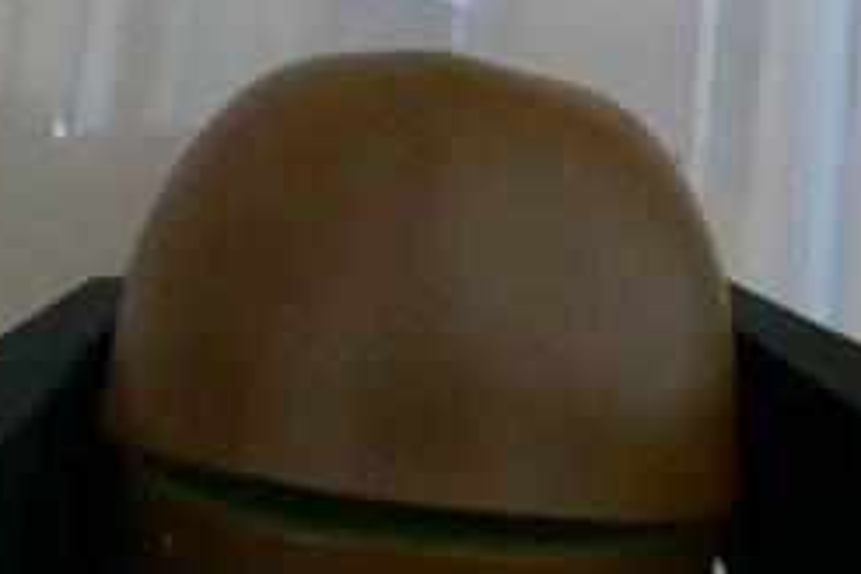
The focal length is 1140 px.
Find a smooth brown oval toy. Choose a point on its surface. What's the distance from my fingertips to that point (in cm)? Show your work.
Where the fingertips would meet: at (392, 323), depth ~ 10.9 cm
Smooth brown oval toy: at (418, 386), depth ~ 7.5 cm
Ahead = object depth - fingertip depth = 7.5 - 10.9 = -3.4 cm
Right of the fingertips ~ -0.2 cm
Down from the fingertips ~ -0.2 cm
Straight-line distance = sqrt(ahead**2 + right**2 + down**2) = sqrt((-3.4)**2 + (-0.2)**2 + (-0.2)**2) = 3.4 cm
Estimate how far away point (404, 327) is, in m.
0.076
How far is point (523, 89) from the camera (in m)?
0.088
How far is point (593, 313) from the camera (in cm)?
7.9
